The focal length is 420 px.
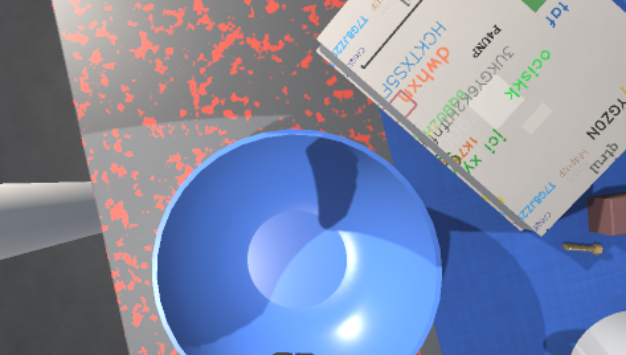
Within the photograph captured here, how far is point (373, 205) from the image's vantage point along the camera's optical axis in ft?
0.88

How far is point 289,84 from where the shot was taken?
28.9 centimetres

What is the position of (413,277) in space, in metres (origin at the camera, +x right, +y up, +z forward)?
(0.061, -0.063, 0.256)

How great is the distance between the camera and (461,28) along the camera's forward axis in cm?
26.4

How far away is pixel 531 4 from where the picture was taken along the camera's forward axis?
26.5 centimetres

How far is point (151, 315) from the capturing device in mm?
288

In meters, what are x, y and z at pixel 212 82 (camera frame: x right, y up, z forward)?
(-0.070, 0.063, 0.289)

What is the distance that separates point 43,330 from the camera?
92.7 cm

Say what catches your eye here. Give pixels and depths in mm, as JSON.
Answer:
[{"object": "book", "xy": [500, 58], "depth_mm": 264}, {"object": "bowl", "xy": [297, 260], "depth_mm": 284}, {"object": "bolt", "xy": [584, 248], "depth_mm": 285}, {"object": "cube", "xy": [620, 213], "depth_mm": 267}]

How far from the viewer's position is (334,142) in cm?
23.9

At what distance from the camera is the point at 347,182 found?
26.9 cm
